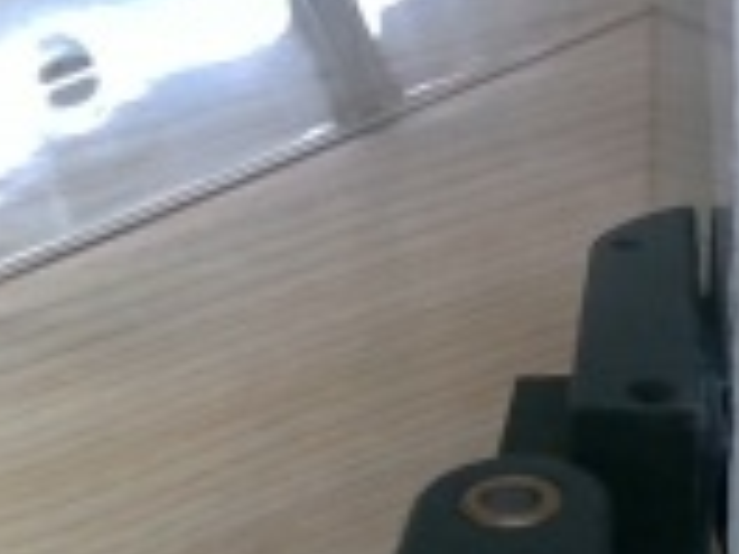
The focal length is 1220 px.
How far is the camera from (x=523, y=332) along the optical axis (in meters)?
0.204

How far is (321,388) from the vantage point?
20.6cm

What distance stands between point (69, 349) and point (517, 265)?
0.072m

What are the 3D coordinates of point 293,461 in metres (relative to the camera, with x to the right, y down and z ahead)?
(-0.011, 0.030, 0.207)

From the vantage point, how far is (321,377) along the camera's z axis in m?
0.206

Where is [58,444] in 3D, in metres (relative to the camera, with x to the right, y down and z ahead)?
(-0.047, 0.027, 0.209)

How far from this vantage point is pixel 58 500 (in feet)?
0.688

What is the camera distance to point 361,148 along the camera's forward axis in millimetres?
204

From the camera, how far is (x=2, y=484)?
0.689 feet

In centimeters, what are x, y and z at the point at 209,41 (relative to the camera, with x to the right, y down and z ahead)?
(-2.4, -3.7, 20.5)

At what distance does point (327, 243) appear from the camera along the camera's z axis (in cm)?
20.5

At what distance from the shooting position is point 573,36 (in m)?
0.201

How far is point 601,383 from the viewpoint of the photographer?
0.082 metres
